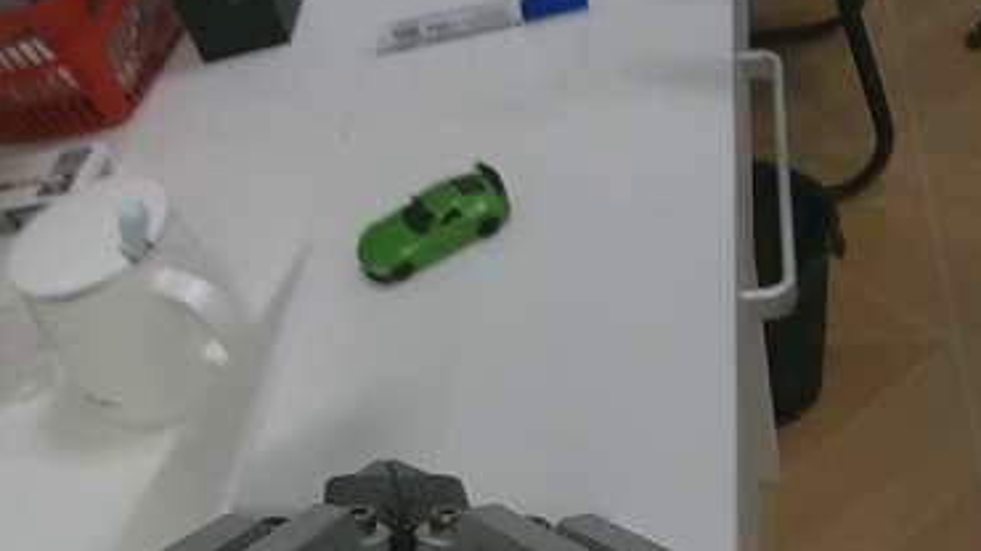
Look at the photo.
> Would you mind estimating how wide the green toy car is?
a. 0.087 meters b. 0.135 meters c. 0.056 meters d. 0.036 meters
d. 0.036 meters
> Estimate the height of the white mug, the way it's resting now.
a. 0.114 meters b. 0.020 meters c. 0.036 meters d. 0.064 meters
a. 0.114 meters
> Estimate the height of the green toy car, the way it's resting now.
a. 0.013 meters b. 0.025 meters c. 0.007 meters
b. 0.025 meters
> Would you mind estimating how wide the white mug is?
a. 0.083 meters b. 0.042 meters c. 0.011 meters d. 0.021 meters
a. 0.083 meters
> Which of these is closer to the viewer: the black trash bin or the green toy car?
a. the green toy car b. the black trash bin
a. the green toy car
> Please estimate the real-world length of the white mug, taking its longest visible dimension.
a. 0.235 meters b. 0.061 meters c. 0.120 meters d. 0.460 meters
c. 0.120 meters
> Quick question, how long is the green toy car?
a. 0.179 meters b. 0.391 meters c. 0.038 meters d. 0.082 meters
d. 0.082 meters
